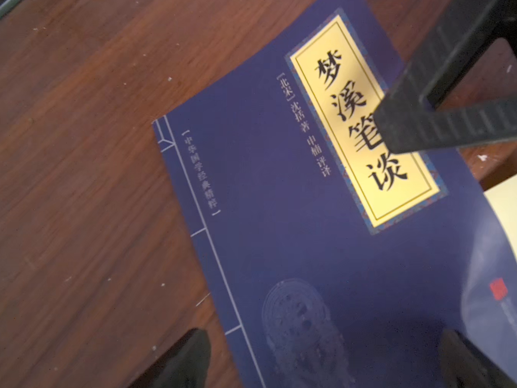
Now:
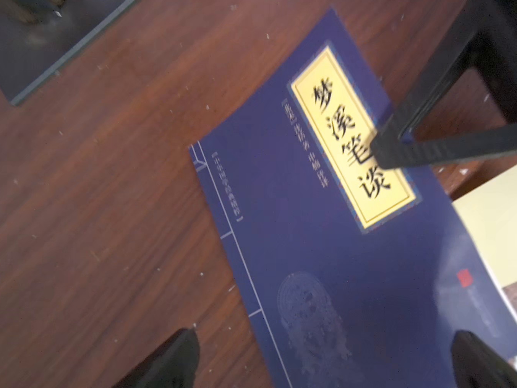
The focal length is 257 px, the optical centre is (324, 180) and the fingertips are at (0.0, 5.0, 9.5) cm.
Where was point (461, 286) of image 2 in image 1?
[494, 298]
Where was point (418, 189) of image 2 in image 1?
[443, 179]
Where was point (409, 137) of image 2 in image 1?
[435, 101]
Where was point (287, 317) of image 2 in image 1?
[274, 335]
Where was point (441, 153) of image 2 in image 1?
[493, 125]
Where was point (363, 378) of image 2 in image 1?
out of view
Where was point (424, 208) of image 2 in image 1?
[450, 203]
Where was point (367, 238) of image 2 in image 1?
[377, 239]
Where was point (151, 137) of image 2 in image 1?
[99, 115]
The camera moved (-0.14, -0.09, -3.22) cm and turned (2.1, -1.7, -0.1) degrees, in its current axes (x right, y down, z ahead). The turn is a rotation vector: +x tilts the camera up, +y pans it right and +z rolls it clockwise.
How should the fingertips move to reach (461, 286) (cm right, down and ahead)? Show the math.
Match in image 1: (494, 298)
Lens distortion: small
Corrected for the turn = (494, 298) rotated by (-2.1, 1.7, 0.1) degrees = (508, 313)
Parallax in x = 508 - 461 = 47 px
Pixels from centre = 508 - 324 = 184 px
Depth = (focal length · move right - pixels from centre · move ahead) / parallax = (257 · (-0.14) - 184 · (-3.22)) / 47 = (-35.98 - (-592.48)) / 47 = 556.5 / 47 = 11.8 cm
Right of the camera ≈ 6.3 cm
Down from the camera ≈ 4.5 cm
Offset = (right, down, depth) - fingertips = (6.3, 4.5, 11.8) - (0.0, 5.0, 9.5) = (6.3, -0.5, 2.3) cm
Between the fingers? no
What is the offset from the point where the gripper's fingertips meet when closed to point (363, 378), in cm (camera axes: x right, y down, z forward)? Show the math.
Match in image 1: out of view, so can't triangulate
Depth ≈ 13.6 cm
Right of the camera ≈ 2.0 cm
Down from the camera ≈ 9.8 cm
Offset = (right, down, depth) - fingertips = (2.0, 9.8, 13.6) - (0.0, 5.0, 9.5) = (2.0, 4.8, 4.1) cm
Between the fingers? no
